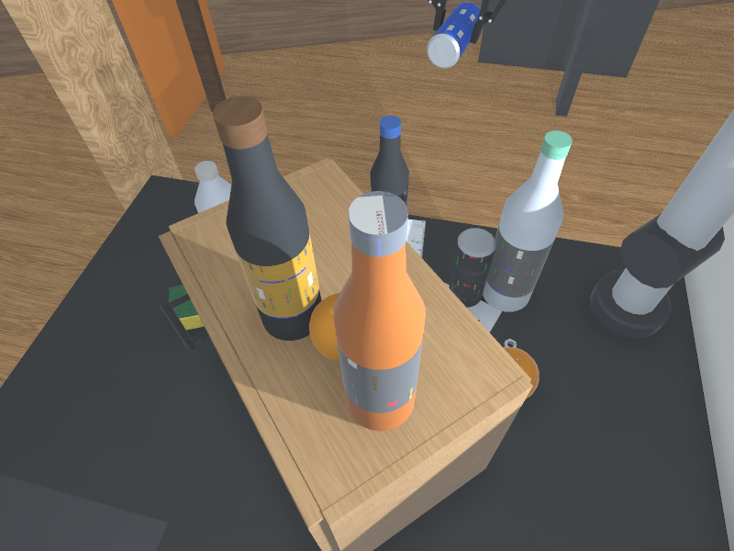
The distance between the camera and the can at column 453, row 36 comes out to 29.7 inches.
The distance between the camera and the bottle at column 528, row 229 comes out to 24.9 inches.
The distance between the camera and the surface at column 677, row 487 comes out to 24.6 inches.
The distance between the camera and the surface at column 639, row 338 comes out to 29.3 inches.
The distance between the camera and the surface at column 473, row 471 comes out to 23.7 inches.
The distance between the camera and the surface at column 490, row 264 comes out to 28.2 inches.
Along the camera's viewing axis, the surface at column 647, row 255 is 25.2 inches out.
The camera sees the surface at column 530, row 266 at a depth of 27.2 inches.
